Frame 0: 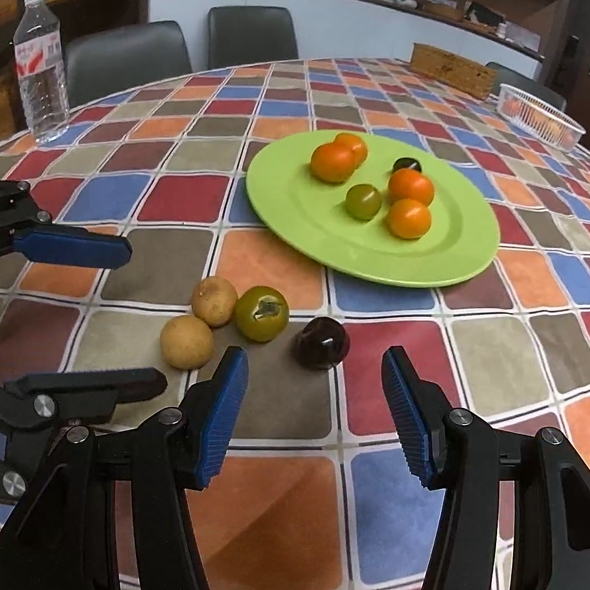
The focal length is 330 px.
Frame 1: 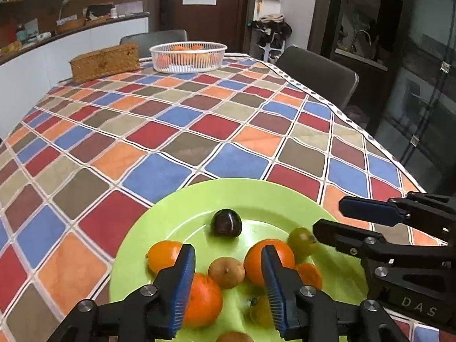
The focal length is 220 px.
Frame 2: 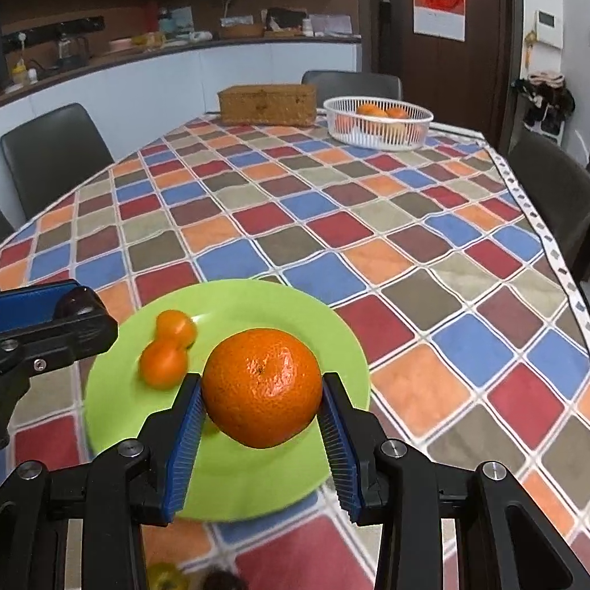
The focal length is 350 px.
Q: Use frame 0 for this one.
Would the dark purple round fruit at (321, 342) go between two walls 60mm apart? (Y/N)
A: Y
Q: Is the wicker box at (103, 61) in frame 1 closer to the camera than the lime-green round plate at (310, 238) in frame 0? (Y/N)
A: N
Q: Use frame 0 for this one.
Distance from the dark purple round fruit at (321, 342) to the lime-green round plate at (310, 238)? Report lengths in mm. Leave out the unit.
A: 78
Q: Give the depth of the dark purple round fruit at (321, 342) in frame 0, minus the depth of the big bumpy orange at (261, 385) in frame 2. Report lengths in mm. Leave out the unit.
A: 52
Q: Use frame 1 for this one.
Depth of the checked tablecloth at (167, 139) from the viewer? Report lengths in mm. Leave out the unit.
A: 312
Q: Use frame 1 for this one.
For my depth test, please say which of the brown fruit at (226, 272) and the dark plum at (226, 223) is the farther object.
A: dark plum
